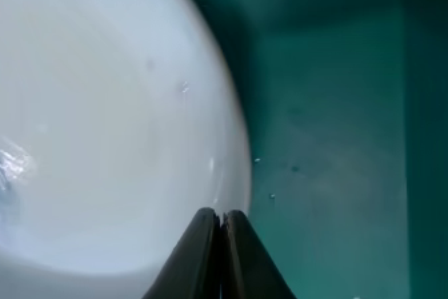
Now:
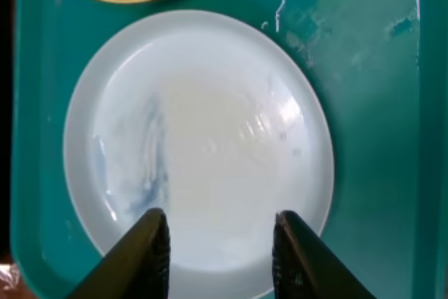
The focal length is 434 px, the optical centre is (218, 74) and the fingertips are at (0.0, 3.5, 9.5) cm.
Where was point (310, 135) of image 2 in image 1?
[199, 55]
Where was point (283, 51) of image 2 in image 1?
out of view
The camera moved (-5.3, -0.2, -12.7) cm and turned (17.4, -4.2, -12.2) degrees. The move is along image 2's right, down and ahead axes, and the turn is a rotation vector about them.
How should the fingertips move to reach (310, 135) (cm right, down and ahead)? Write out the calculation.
Match in image 1: (199, 55)
Lens distortion: small
Corrected for the turn = (199, 55) rotated by (-17.4, 4.2, 12.2) degrees = (221, 188)
Shift in x = 221 - 310 = -89 px
Pixels from centre = 221 - 218 = 3 px
Depth = (focal length * move right - pixels from centre * move ahead) / shift = (434 * (-5.3) - 3 * (-12.7)) / (-89) = (-2300.2 - (-38.1)) / (-89) = -2262.1 / (-89) = 25.4 cm
Right of the camera = (x - centre x) * depth / focal length = (310 - 218) * 25.4 / 434 = 5.4 cm
Down from the camera = (y - centre y) * depth / focal length = (135 - 74) * 25.4 / 434 = 3.6 cm
Offset = (right, down, depth) - fingertips = (5.4, 3.6, 25.4) - (0.0, 3.5, 9.5) = (5.4, 0.1, 15.9) cm
Would the fingertips close on that exact spot? no
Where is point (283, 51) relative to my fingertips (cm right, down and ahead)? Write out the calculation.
Match in image 1: out of view, so can't triangulate
Depth by eye: about 26.1 cm
Right of the camera = (x - centre x) * depth / focal length = (283 - 218) * 26.1 / 434 = 3.9 cm
Down from the camera = (y - centre y) * depth / focal length = (51 - 74) * 26.1 / 434 = -1.4 cm
Offset = (right, down, depth) - fingertips = (3.9, -1.4, 26.1) - (0.0, 3.5, 9.5) = (3.9, -4.9, 16.6) cm
Would the fingertips close on that exact spot? no
